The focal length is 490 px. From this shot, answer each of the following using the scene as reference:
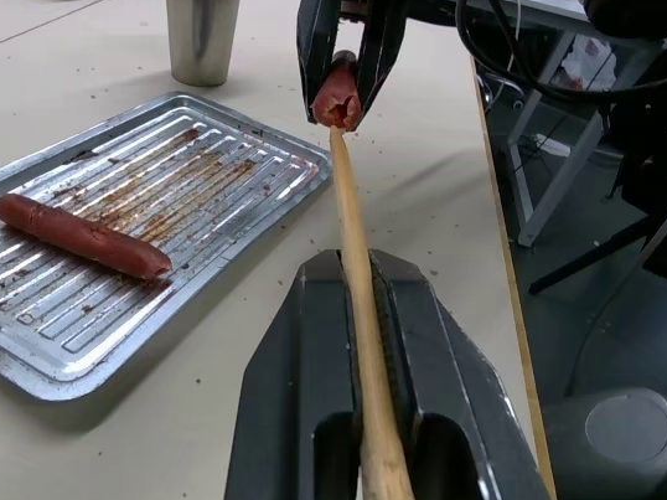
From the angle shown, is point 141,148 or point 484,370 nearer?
point 484,370

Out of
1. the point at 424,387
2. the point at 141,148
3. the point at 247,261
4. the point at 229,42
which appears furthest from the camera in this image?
the point at 229,42

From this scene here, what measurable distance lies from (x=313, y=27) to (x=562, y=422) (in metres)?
0.337

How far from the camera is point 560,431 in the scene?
14.56 inches

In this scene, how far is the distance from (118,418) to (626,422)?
0.341 metres

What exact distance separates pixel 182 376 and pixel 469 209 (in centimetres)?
21.8

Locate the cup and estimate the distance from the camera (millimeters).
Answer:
(202, 19), 375 millimeters

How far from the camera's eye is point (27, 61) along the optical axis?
384 millimetres

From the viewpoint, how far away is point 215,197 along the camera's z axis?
28.7 centimetres

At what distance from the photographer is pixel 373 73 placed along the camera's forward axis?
184 mm

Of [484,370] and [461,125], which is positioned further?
[461,125]

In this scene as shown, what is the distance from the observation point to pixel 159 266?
22.0cm

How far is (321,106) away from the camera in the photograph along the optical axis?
18.4 cm

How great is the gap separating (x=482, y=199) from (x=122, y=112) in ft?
0.867

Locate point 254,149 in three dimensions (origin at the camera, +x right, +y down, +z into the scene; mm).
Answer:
(-55, -69, 336)

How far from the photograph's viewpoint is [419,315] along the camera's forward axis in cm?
7.2

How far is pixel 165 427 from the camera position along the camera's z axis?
173 millimetres

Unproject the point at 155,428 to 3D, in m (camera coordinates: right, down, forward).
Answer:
(-0.063, 0.063, 0.172)
